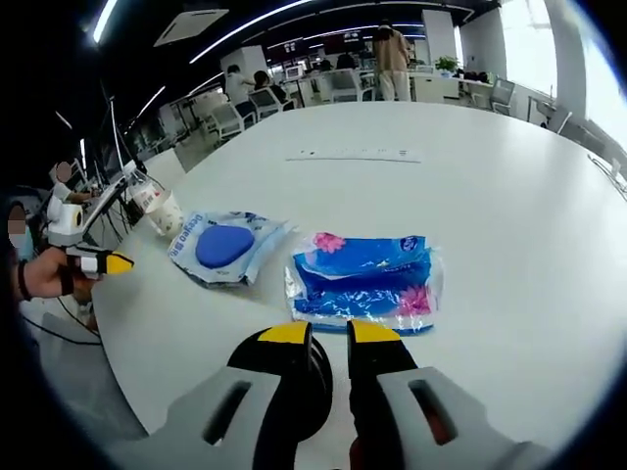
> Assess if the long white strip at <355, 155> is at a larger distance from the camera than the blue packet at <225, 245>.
yes
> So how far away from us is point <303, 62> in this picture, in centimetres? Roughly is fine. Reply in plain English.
Point <303, 62> has a depth from the camera of 263 centimetres.
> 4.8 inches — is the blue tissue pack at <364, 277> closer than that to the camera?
no
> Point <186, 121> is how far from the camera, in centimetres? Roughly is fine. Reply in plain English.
The estimated depth of point <186, 121> from the camera is 391 centimetres.
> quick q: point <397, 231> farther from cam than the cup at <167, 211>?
no
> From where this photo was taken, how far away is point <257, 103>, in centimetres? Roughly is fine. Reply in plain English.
The estimated depth of point <257, 103> from the camera is 249 centimetres.
